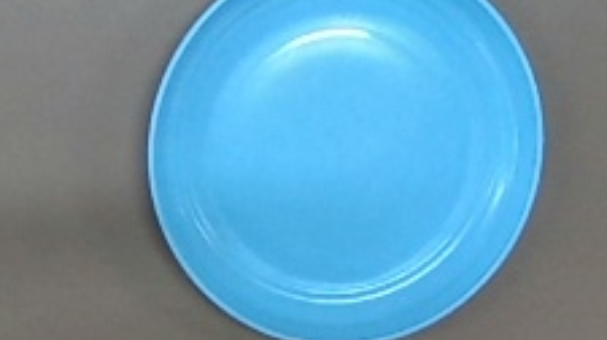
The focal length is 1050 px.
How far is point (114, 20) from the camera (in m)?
0.504
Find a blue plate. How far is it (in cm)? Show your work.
Location: (346, 144)
Edges: (147, 147), (543, 147)
Span in pixels = 543 - 147 = 396 px
Real span ≈ 19.8 cm
Depth = focal length * real span / span in pixels = 1050 * 19.8 / 396 = 52.5 cm
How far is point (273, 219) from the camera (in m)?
0.533
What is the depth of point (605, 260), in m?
0.573
